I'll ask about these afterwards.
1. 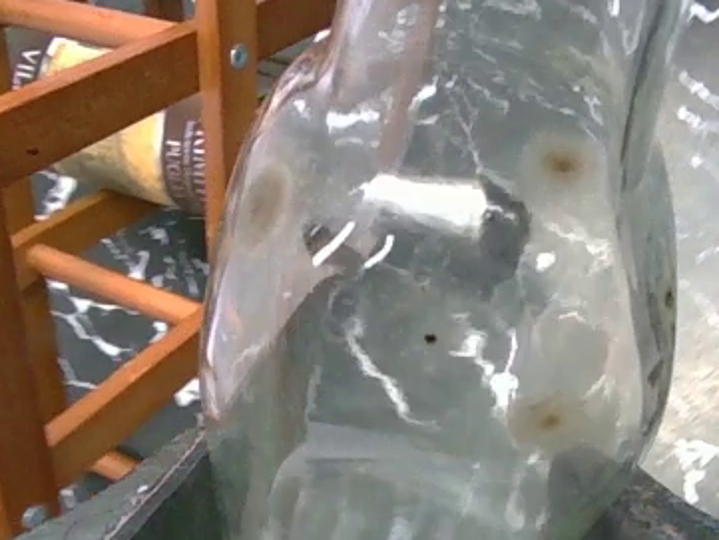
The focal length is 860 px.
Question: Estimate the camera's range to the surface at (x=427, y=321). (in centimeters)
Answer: 9.0 centimeters.

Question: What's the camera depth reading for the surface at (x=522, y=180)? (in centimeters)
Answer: 8.9 centimeters.

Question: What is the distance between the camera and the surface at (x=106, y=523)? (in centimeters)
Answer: 9.9 centimeters.

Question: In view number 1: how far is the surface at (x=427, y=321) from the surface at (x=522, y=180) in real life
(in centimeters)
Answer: 1.8 centimeters.

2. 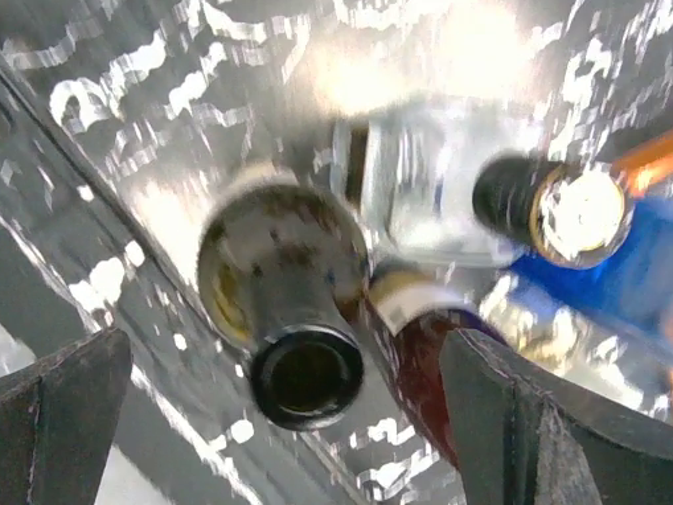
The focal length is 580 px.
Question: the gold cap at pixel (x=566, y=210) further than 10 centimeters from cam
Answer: Yes.

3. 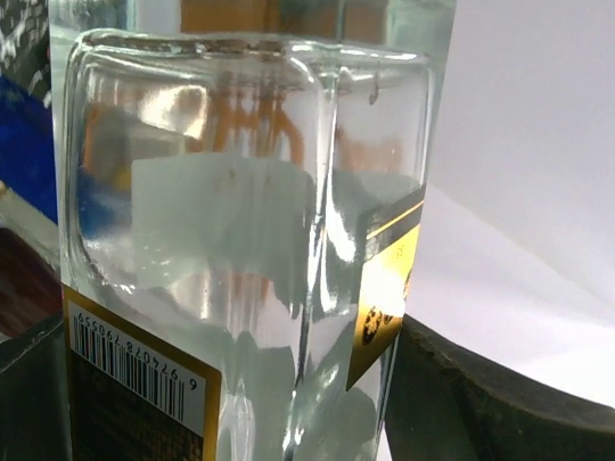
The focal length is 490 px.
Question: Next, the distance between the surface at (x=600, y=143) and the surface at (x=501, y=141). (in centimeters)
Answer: 14.3 centimeters.

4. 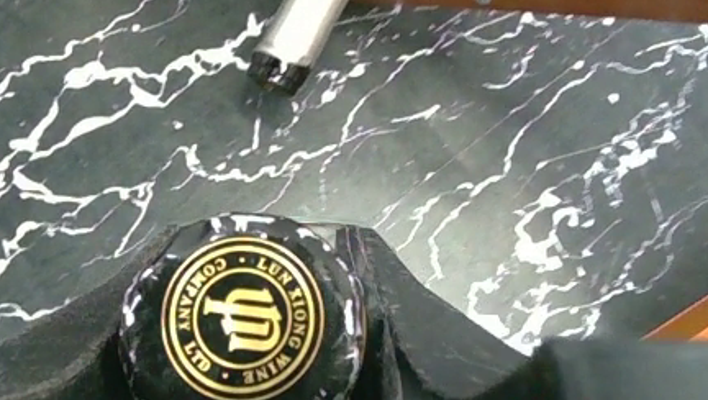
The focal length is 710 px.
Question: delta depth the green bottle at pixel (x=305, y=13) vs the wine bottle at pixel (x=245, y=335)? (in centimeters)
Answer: 24.0 centimeters.

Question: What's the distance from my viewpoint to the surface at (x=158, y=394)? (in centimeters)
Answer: 8.7 centimeters.

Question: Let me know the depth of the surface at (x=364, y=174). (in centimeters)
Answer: 37.9 centimeters.

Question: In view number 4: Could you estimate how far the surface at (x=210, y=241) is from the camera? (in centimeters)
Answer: 9.1 centimeters.

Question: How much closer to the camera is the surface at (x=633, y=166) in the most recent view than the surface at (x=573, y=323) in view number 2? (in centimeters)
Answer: 7.1 centimeters.

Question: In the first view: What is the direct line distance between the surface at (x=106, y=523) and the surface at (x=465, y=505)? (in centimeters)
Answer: 4.2 centimeters.

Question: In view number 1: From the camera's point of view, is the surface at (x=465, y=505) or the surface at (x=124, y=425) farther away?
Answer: The surface at (x=124, y=425).

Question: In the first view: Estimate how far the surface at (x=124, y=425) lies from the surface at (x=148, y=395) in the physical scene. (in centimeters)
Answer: 1.3 centimeters.

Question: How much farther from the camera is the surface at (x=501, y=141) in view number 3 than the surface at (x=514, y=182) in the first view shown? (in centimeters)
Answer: 78.9 centimeters.

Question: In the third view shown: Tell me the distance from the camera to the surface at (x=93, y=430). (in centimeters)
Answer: 9.0 centimeters.

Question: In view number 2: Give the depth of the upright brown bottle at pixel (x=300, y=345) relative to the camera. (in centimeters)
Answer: 16.2 centimeters.

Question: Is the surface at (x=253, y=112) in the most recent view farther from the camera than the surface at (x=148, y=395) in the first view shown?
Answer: Yes.

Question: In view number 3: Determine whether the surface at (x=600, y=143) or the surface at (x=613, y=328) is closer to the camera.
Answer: The surface at (x=600, y=143).

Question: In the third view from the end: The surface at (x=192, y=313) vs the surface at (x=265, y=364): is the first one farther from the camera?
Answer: Yes.

